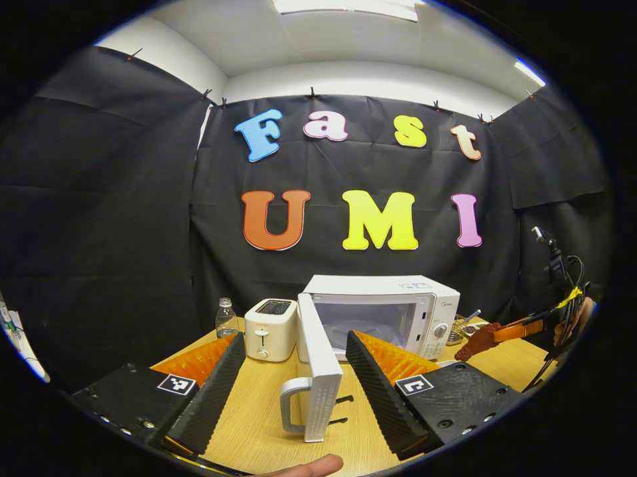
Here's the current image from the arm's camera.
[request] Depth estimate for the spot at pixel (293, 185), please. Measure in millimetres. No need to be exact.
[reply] 912 mm.
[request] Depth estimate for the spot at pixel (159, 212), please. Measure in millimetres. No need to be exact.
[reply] 667 mm.
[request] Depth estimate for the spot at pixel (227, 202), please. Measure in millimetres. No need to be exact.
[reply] 857 mm.
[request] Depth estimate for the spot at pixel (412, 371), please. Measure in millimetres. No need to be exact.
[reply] 83 mm.
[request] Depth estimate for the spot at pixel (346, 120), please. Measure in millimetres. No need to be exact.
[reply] 932 mm.
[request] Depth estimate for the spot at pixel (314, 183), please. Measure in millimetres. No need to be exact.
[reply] 915 mm.
